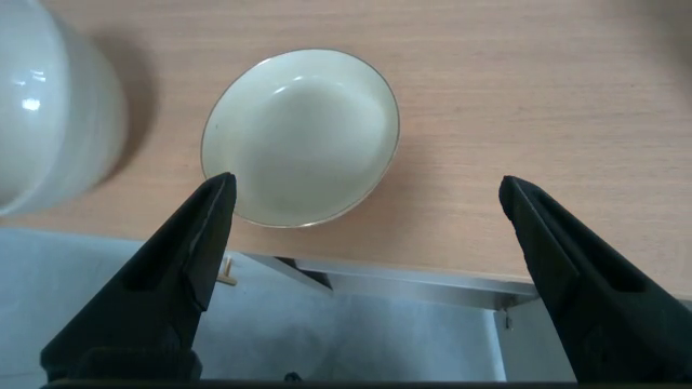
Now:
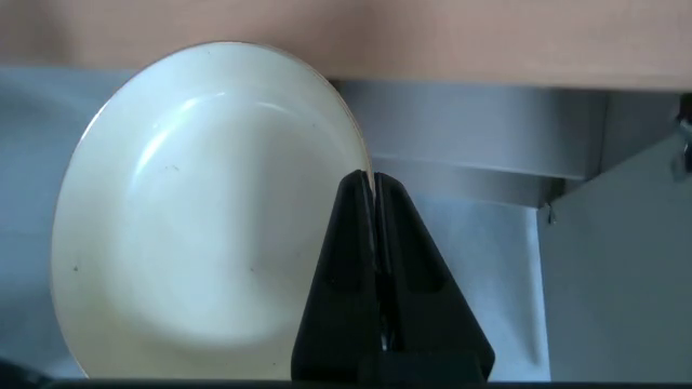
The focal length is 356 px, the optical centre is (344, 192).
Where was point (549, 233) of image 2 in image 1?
[509, 340]
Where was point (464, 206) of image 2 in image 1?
[426, 308]
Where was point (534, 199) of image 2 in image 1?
[491, 304]
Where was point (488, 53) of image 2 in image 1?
[455, 250]
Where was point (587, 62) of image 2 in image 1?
hidden
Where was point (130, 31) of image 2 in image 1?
[123, 199]
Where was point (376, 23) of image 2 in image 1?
[359, 215]
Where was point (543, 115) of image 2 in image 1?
hidden
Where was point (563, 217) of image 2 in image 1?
[520, 327]
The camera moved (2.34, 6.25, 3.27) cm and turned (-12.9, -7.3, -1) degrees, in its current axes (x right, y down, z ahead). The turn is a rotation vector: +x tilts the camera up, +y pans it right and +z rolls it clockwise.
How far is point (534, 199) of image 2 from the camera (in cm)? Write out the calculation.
Same point in image 1: (491, 304)
Lens distortion: small
With the camera's turn undone = (491, 304) rotated by (12.9, 7.3, 1) degrees = (538, 227)
Disparity in y = 227 - 199 = 28 px
Pixels from centre = 227 - 192 = 35 px
Depth = (focal length · move down - pixels from centre · move ahead) / disparity = (356 · 6.25 - 35 · 3.27) / 28 = (2225 - 114.45) / 28 = 2110.55 / 28 = 75.4 cm
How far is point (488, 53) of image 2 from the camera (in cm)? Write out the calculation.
Same point in image 1: (455, 250)
Lens distortion: small
With the camera's turn undone = (455, 250) rotated by (12.9, 7.3, 1) degrees = (505, 172)
Disparity in y = 172 - 53 = 119 px
Pixels from centre = 172 - 192 = -20 px
Depth = (focal length · move down - pixels from centre · move ahead) / disparity = (356 · 6.25 - (-20) · 3.27) / 119 = (2225 - (-65.4)) / 119 = 2290.4 / 119 = 19.2 cm
